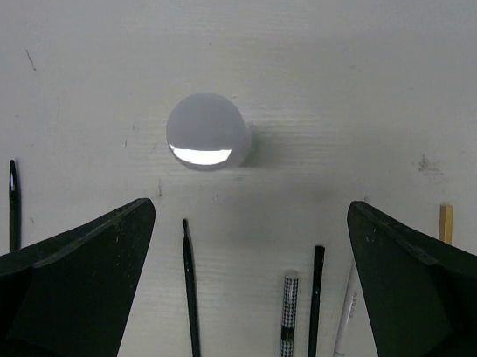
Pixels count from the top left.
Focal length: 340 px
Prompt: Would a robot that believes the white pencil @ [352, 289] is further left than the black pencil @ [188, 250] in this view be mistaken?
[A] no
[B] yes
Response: B

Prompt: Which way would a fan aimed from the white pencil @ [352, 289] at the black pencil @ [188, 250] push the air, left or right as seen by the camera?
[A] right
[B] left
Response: B

